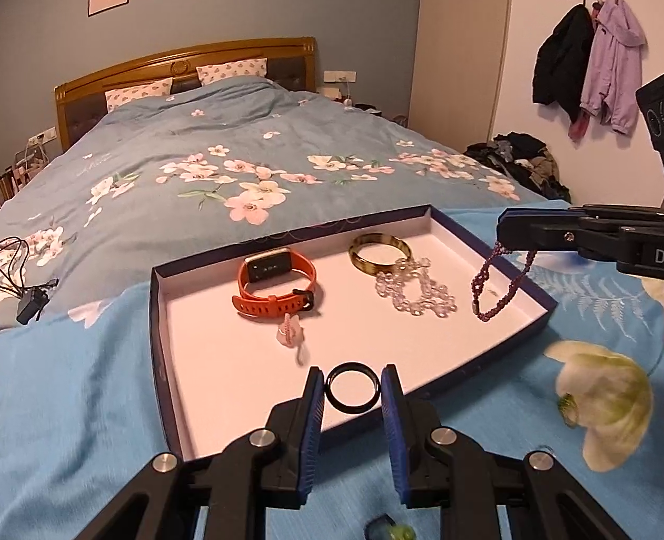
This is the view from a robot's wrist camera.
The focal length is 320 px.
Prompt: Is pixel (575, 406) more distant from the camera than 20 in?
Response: No.

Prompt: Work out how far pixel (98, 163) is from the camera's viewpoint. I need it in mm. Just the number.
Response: 794

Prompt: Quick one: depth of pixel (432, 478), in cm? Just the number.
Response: 6.3

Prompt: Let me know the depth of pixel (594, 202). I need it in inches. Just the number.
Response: 48.4

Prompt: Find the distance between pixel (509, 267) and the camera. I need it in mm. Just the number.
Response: 269

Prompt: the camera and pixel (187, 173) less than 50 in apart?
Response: Yes.

